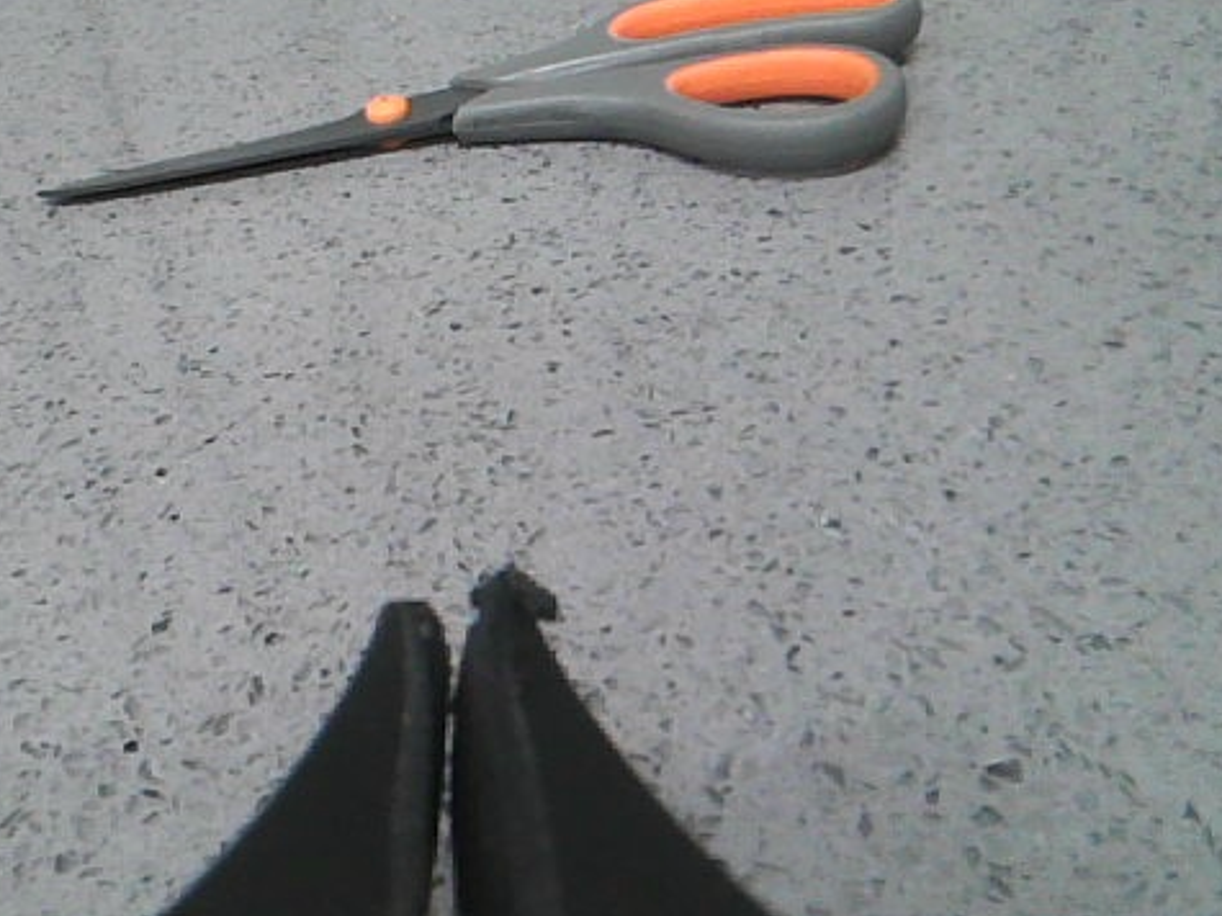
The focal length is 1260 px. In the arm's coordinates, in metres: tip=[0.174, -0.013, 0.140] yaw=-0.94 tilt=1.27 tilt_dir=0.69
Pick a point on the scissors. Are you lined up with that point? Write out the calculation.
Scissors: at (659, 73)
Spot straight below the gripper: (501, 910)
Error right in the picture ≈ 0.041 m
Error up in the picture ≈ 0.183 m
Picture right, in the arm's axes = (cos(yaw), sin(yaw)) = (cos(-0.94), sin(-0.94)) = (0.590, -0.808)
Picture up, in the arm's axes = (-sin(yaw), cos(yaw)) = (0.808, 0.590)
Move = error right × picture right + error up × picture up = 0.041 × (0.590, -0.808) + 0.183 × (0.808, 0.590) = (0.172, 0.075) m
New position = tip + move = (0.174, -0.013) + (0.172, 0.075) = (0.346, 0.062) m
Length of the move = √(0.172² + 0.075²) = 0.188 m
Lined up (within 0.02 m)? 0.188 ≥ 0.02, so no
